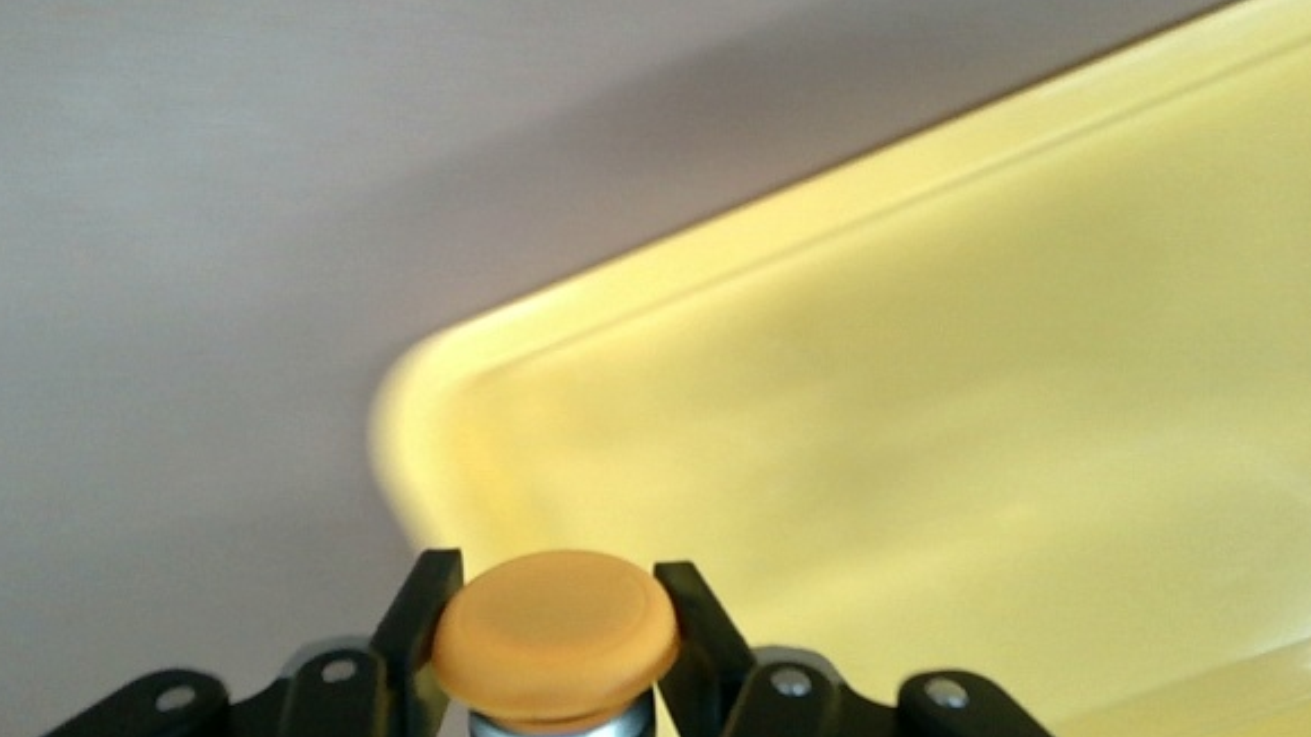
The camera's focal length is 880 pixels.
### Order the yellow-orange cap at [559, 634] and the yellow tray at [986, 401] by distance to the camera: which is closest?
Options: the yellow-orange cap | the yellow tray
the yellow-orange cap

